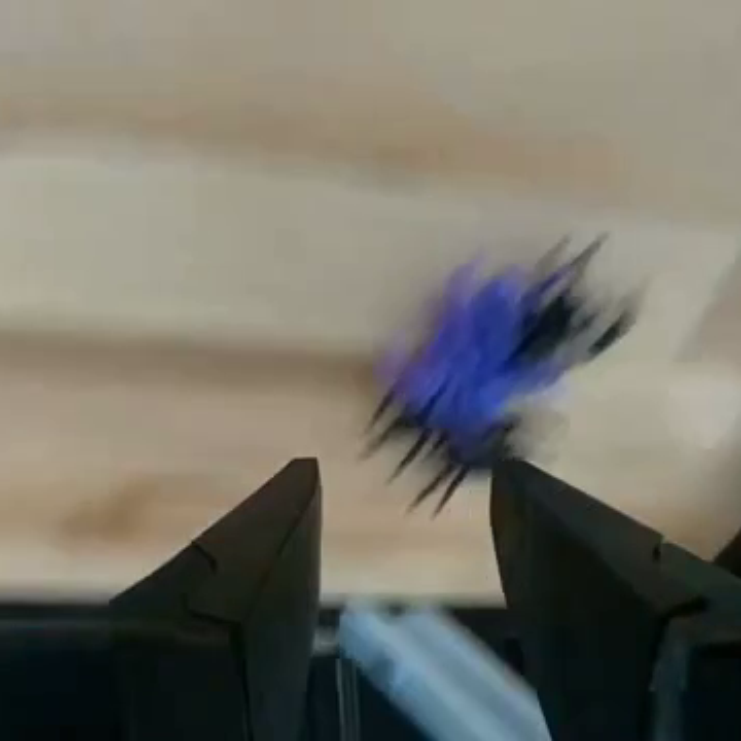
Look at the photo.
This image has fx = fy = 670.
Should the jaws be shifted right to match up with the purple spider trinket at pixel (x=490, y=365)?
yes
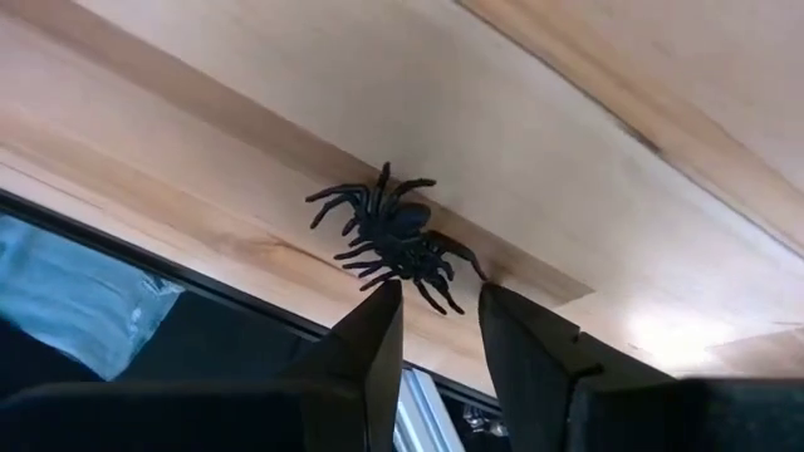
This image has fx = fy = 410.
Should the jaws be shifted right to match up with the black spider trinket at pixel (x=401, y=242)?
no
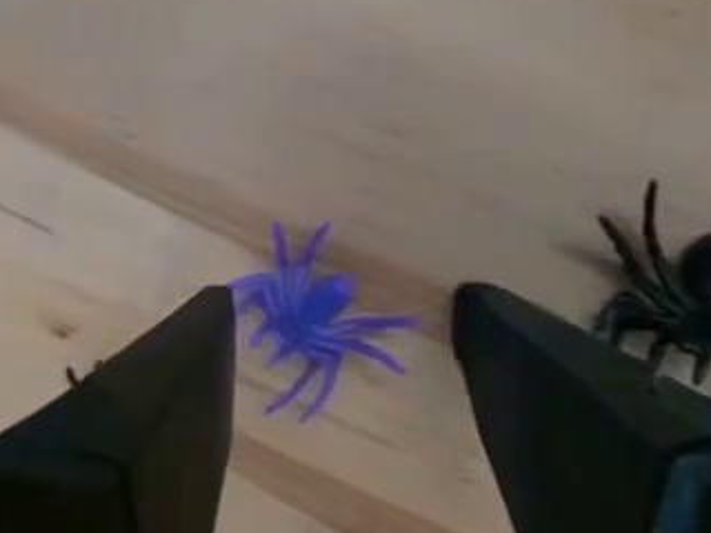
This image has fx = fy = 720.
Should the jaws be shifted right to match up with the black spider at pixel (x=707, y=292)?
yes
